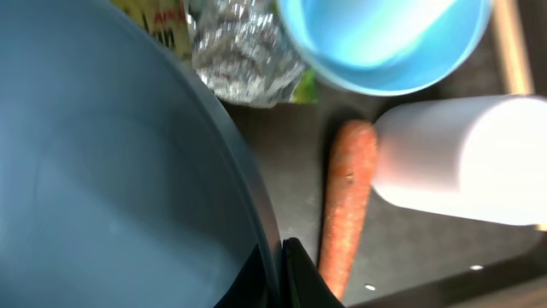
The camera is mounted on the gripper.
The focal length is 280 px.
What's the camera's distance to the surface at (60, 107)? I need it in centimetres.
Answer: 11.8 centimetres
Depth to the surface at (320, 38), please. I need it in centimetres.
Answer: 18.0 centimetres
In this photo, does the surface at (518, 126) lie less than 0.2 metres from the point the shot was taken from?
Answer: Yes
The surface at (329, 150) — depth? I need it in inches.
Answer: 7.6 inches
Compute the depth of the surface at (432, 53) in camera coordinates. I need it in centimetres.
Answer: 15.7 centimetres
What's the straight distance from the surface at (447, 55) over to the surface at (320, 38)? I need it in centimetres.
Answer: 7.5 centimetres
